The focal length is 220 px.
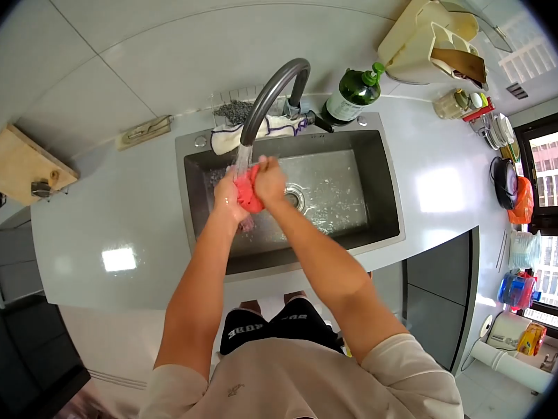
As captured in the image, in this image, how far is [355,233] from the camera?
82.5 centimetres

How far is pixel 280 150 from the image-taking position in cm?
78.0

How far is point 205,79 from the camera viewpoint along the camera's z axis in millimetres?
546

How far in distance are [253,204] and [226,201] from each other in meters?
0.07

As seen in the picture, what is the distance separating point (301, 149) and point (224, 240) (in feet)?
1.71

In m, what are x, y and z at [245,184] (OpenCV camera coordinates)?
(-0.071, -0.053, 0.453)

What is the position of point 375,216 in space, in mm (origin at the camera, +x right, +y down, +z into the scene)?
(384, 28, 787)

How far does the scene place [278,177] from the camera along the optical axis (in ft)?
1.57

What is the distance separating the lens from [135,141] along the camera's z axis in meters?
0.52

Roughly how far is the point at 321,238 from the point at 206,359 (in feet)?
0.98

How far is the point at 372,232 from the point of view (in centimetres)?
79.8

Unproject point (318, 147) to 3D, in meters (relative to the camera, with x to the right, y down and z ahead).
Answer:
(0.155, -0.238, 0.799)

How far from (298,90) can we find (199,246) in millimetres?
372

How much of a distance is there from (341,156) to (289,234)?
0.53 meters

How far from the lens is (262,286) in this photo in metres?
1.52

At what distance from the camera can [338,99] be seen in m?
0.50

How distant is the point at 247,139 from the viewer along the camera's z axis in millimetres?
311
